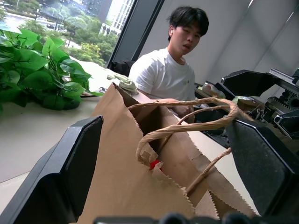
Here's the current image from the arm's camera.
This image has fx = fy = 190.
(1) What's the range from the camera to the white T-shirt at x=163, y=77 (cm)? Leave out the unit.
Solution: 98.3
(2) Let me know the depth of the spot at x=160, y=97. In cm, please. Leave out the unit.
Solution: 100.7
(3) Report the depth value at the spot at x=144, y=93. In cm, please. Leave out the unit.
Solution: 95.8
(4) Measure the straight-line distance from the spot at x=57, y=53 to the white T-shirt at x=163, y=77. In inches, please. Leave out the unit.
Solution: 25.0
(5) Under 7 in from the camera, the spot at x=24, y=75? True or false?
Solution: false
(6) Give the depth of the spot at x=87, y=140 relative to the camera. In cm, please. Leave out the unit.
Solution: 7.8
